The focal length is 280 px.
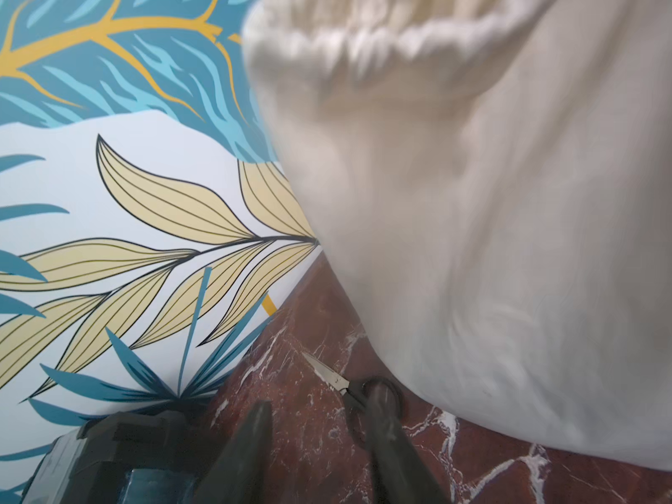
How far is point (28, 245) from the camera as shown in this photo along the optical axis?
0.311m

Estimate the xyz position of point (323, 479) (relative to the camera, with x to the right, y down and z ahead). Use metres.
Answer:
(-0.015, 0.234, 0.311)

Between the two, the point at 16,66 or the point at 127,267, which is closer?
the point at 16,66

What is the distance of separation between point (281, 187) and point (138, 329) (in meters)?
0.295

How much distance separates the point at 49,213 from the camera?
314 millimetres

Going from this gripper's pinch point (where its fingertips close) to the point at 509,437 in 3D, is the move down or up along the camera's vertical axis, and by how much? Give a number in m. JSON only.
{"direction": "down", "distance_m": 0.093}

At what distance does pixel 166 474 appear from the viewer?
30.6 cm

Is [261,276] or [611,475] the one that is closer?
[611,475]

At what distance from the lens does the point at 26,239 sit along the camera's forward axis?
308 mm

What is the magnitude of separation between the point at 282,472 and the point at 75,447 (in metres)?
0.234

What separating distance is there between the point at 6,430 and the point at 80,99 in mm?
417

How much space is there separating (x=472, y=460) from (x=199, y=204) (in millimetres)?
420

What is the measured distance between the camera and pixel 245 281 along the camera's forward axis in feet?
1.548

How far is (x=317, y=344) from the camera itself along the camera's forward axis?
41.5cm

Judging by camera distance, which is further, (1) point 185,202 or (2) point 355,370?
(1) point 185,202

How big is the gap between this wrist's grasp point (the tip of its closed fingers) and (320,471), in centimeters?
28.7

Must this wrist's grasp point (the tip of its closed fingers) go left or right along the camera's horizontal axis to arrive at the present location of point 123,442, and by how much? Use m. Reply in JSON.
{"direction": "left", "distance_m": 0.222}

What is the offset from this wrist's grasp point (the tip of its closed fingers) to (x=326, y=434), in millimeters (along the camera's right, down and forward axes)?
(-6, 152, 240)

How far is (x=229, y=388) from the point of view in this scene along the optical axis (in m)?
0.481

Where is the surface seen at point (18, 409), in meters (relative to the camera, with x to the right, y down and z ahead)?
(-0.425, 0.197, 0.349)

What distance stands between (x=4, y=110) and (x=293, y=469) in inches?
19.25

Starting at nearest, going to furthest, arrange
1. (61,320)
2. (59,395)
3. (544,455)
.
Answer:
(544,455)
(61,320)
(59,395)

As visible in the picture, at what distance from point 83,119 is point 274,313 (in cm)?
37.4

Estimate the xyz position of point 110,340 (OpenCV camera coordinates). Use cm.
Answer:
(-32.7, 12.0, 38.6)

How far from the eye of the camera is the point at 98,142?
1.050 ft

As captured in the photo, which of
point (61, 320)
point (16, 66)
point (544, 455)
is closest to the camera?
point (544, 455)

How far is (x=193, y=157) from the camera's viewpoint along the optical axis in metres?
0.380
